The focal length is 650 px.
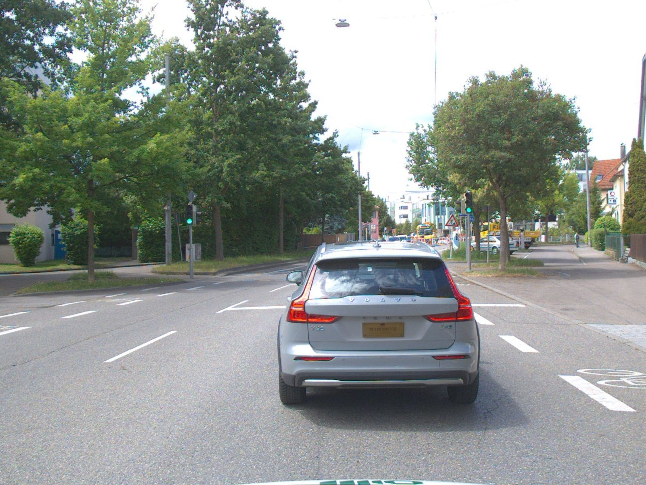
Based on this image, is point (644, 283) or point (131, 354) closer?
point (131, 354)

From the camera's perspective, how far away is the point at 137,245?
4978 cm

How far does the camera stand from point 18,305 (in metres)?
18.8

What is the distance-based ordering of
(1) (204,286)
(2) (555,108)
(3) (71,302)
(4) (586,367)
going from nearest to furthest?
(4) (586,367) < (3) (71,302) < (2) (555,108) < (1) (204,286)

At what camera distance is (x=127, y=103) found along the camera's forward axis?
85.5 feet

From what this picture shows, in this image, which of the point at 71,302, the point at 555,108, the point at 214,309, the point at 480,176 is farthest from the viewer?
the point at 480,176

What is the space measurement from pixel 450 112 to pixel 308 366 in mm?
20434

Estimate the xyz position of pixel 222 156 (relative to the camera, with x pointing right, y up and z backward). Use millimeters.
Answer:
(-5448, 4443, -35457)

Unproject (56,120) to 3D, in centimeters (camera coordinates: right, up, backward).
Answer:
(-964, 421, -2377)

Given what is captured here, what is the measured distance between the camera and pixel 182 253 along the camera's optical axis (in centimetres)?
4479

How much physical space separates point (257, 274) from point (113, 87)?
1202 cm

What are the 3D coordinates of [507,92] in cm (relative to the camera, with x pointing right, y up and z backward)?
(637, 494, -2237)

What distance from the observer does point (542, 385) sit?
6.80m

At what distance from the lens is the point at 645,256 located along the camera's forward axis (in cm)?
2661

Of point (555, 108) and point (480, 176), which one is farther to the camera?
point (480, 176)

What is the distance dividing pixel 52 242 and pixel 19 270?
881 centimetres

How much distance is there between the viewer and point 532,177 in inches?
930

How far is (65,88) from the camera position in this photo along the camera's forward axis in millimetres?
25143

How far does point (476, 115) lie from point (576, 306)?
1008 centimetres

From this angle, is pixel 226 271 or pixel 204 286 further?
pixel 226 271

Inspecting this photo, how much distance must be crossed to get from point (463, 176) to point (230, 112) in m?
15.4

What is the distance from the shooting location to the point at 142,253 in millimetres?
43614

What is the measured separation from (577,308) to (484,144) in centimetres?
1114
